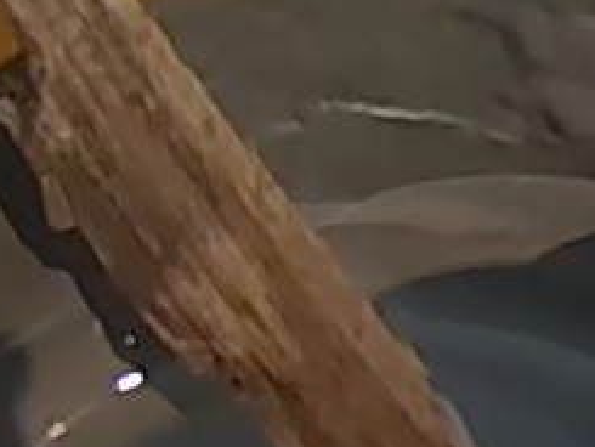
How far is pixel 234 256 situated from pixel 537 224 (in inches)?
3.20

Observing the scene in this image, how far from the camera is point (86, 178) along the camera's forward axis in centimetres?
18.1

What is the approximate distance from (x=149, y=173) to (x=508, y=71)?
68 mm

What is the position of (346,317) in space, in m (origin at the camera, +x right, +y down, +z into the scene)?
(0.005, 0.011, 0.200)

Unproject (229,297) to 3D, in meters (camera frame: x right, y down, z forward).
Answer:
(-0.007, 0.008, 0.191)

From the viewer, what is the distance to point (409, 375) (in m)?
0.209

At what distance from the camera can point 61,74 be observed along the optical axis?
0.177 metres

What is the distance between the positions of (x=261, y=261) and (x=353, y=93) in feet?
0.176

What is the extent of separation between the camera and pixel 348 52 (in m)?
0.234

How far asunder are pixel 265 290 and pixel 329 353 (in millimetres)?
12

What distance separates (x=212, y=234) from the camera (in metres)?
0.188

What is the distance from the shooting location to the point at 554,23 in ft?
0.737

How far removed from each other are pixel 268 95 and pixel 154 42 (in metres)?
0.054

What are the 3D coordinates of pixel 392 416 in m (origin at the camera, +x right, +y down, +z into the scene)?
(0.011, 0.022, 0.205)

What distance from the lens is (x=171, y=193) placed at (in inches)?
7.26

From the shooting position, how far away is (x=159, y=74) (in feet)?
0.599

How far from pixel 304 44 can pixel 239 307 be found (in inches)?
2.09

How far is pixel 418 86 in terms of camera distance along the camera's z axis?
239mm
